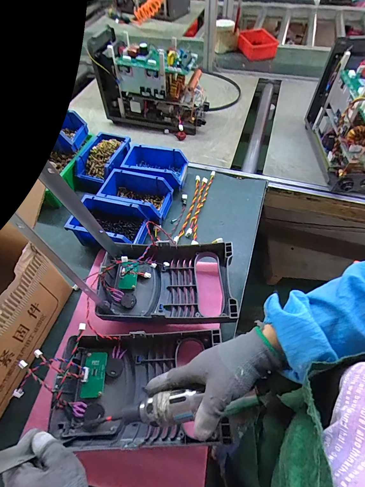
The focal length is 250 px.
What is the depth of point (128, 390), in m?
0.367
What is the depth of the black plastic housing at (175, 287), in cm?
51.2
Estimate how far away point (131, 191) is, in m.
0.600
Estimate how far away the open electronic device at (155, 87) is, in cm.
82.9
